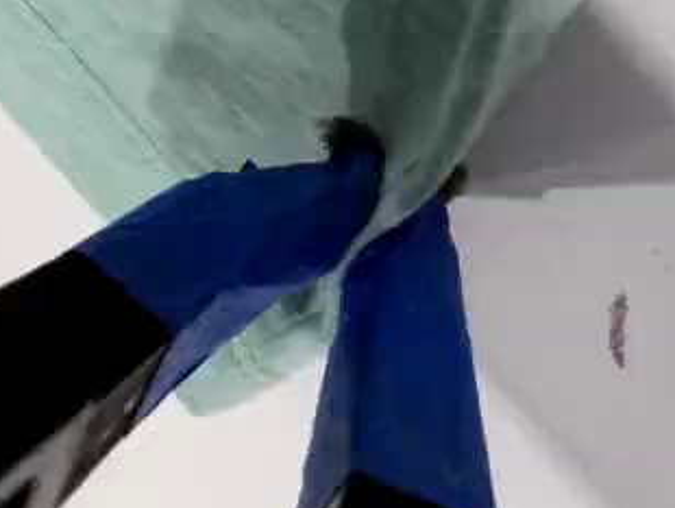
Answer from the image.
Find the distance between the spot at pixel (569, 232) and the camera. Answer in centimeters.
Approximately 14.1 cm
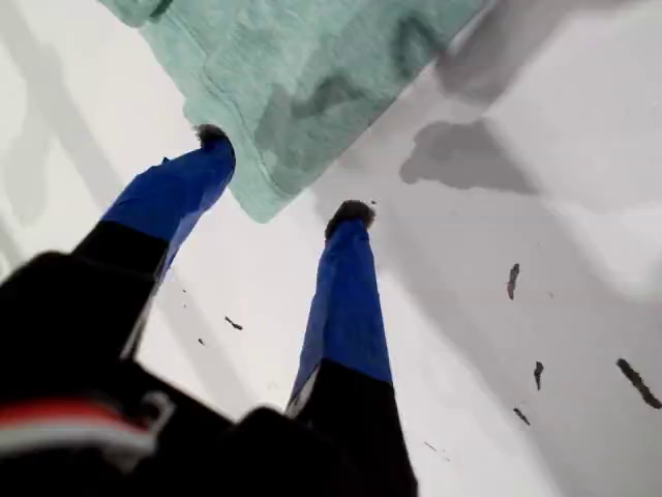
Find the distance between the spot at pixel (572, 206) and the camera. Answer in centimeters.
Approximately 12.7 cm
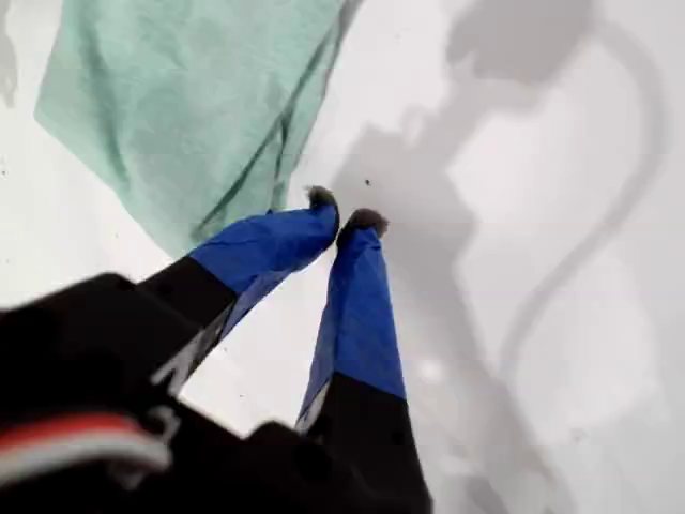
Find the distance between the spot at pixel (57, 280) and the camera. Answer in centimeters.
Approximately 38.2 cm
